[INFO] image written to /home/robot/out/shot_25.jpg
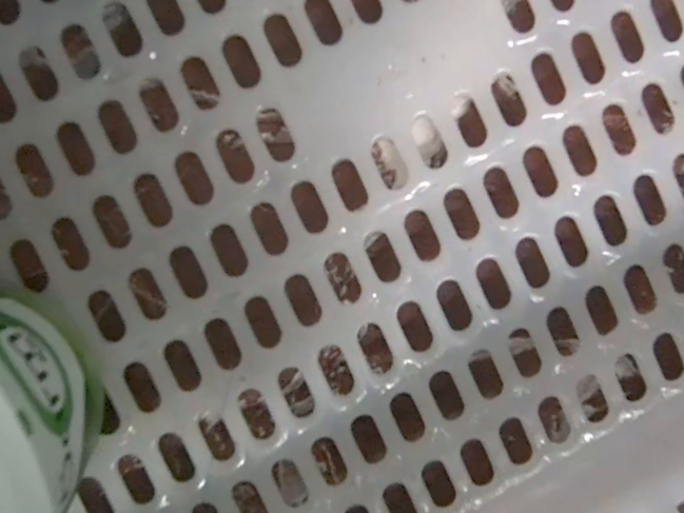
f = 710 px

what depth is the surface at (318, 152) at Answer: 0.149 m
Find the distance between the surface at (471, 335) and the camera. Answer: 0.155 m
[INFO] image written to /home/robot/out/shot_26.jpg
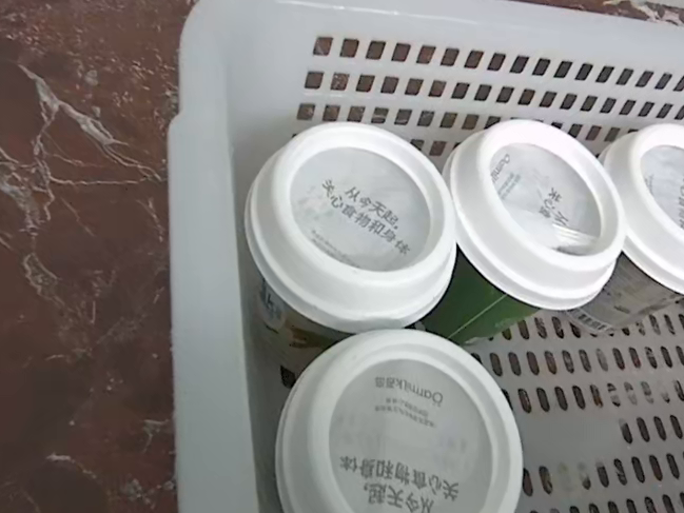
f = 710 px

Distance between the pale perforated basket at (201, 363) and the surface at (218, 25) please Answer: 0.108 m
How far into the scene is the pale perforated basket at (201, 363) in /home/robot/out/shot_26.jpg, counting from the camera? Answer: 0.171 m
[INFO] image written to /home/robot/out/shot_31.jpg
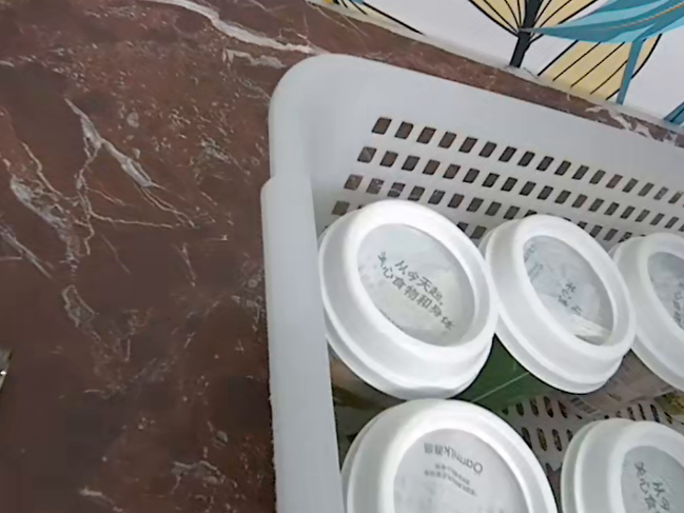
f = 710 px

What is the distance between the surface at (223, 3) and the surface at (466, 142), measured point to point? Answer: 0.190 m
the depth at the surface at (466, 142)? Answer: 0.298 m
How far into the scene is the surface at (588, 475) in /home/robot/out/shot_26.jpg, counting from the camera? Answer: 0.307 m
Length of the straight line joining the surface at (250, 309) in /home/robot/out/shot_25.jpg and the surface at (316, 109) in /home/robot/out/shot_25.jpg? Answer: 0.042 m
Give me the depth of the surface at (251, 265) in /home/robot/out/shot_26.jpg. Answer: 0.251 m
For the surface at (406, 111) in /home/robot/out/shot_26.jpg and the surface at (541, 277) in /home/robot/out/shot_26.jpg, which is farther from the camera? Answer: The surface at (406, 111) in /home/robot/out/shot_26.jpg
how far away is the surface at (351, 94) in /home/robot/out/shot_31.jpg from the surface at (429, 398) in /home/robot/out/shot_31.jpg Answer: 0.108 m
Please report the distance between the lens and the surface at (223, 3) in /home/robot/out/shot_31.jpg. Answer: 0.411 m
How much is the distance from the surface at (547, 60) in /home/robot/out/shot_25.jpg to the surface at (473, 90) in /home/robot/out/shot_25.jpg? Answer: 0.018 m
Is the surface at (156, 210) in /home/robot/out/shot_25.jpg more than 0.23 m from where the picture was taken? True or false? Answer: False
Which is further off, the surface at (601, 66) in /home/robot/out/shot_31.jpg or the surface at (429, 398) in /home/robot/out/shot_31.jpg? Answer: The surface at (601, 66) in /home/robot/out/shot_31.jpg
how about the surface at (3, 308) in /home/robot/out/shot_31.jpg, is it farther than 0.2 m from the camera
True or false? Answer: True
